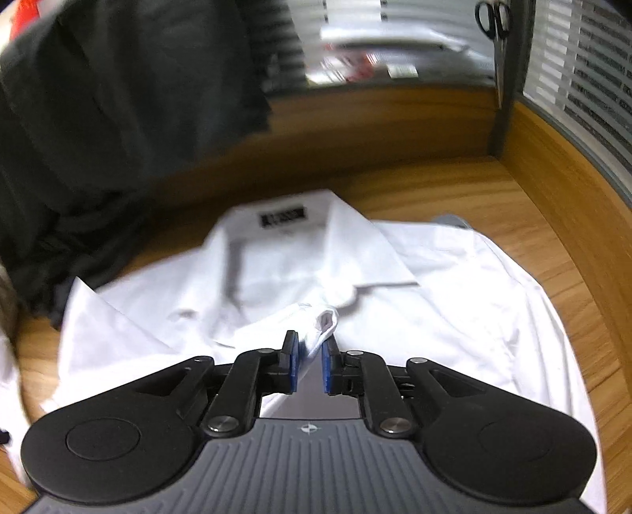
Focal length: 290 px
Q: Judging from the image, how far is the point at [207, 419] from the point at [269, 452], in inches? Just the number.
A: 0.7
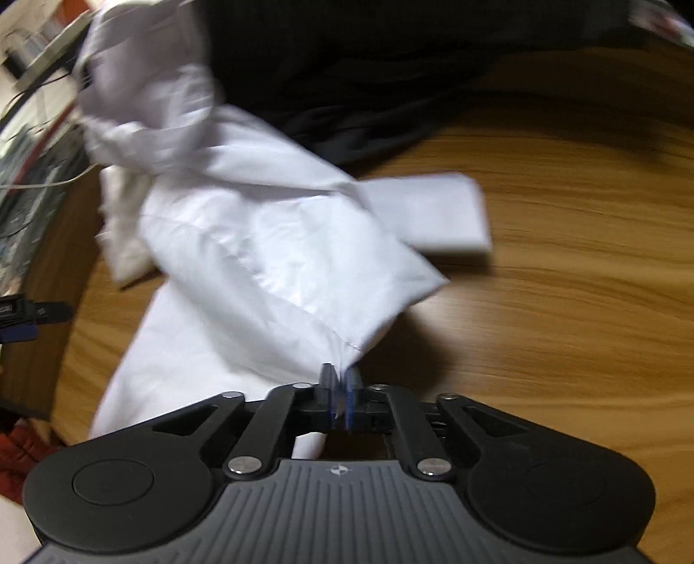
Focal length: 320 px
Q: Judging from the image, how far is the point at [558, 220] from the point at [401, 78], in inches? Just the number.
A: 9.3
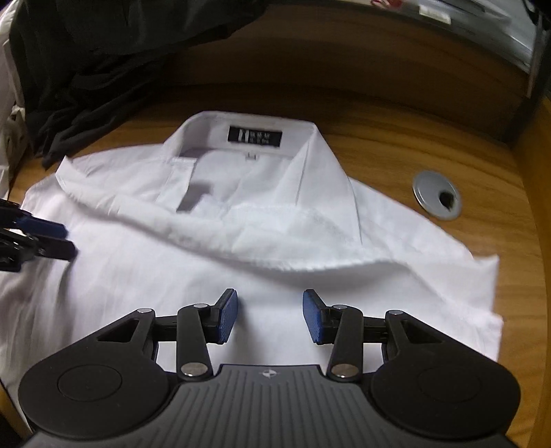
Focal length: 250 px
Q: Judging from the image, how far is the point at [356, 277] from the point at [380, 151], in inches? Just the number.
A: 6.9
